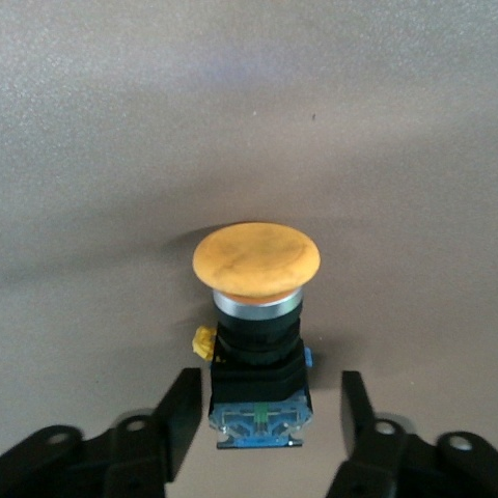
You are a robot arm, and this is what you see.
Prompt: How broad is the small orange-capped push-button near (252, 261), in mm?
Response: 37 millimetres

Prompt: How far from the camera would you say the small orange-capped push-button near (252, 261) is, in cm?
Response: 11.4 centimetres

